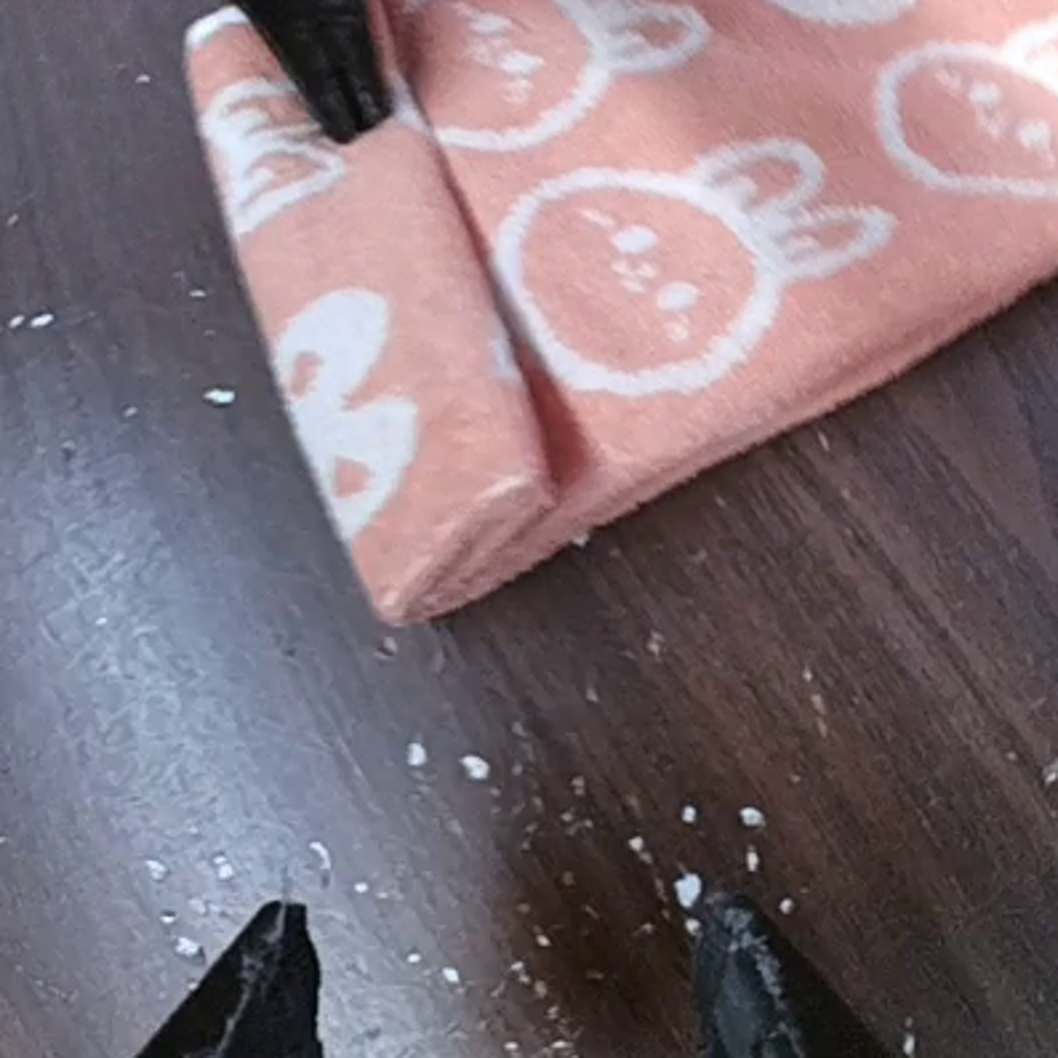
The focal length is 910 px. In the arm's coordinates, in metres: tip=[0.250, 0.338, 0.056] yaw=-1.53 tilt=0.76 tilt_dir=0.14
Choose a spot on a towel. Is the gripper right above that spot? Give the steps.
Towel: at (760, 113)
Spot straight below the gripper: (535, 894)
Error right in the image: about 0.048 m
Error up in the image: about 0.132 m
Image right, in the arm's axes = (cos(yaw), sin(yaw)) = (cos(-1.53), sin(-1.53)) = (0.041, -0.999)
Image up, in the arm's axes = (-sin(yaw), cos(yaw)) = (0.999, 0.041)
Move = error right * image right + error up * image up = 0.048 * (0.041, -0.999) + 0.132 * (0.999, 0.041) = (0.134, -0.043) m
New position = tip + move = (0.250, 0.338) + (0.134, -0.043) = (0.384, 0.295) m
Length of the move = sqrt(0.134^2 + (-0.043)^2) = 0.141 m
Lined up (within 0.02 m)? 0.141 >= 0.02, so no
